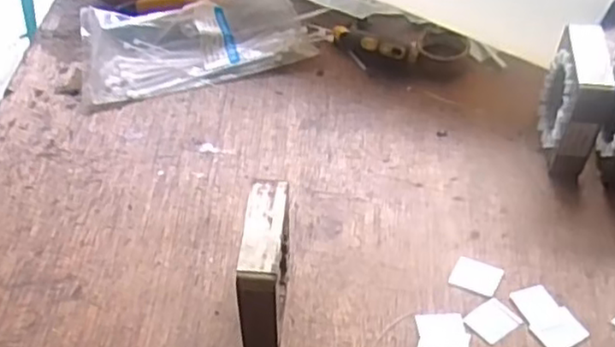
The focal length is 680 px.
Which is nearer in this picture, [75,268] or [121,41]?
[75,268]

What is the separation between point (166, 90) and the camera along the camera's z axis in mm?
551

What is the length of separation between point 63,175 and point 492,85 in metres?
0.34

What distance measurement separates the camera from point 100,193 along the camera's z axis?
0.47m

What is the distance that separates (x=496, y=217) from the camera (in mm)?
458

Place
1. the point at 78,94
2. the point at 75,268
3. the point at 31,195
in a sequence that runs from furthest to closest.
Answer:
the point at 78,94
the point at 31,195
the point at 75,268

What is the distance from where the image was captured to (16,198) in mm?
469

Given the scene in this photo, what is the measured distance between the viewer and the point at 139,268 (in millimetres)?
427

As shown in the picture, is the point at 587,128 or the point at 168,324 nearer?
the point at 168,324

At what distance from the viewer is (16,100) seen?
1.780 feet

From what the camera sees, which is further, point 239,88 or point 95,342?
point 239,88

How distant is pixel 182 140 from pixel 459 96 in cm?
21.8

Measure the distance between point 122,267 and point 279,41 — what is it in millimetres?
243

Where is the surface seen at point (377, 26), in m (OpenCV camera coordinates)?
(0.059, -0.126, 0.602)

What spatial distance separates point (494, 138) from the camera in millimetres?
511

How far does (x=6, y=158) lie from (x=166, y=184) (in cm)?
13.0

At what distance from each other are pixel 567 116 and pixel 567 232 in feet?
0.24

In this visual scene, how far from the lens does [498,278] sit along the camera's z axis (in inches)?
16.64

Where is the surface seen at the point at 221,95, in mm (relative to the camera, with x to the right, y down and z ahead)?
(-70, -63, 548)

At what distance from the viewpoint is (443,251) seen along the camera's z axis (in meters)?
0.44

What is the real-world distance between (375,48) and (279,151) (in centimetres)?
12.8

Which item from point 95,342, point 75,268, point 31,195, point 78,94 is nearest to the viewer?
point 95,342

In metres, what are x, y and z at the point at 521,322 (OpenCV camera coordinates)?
(0.122, 0.086, 0.400)
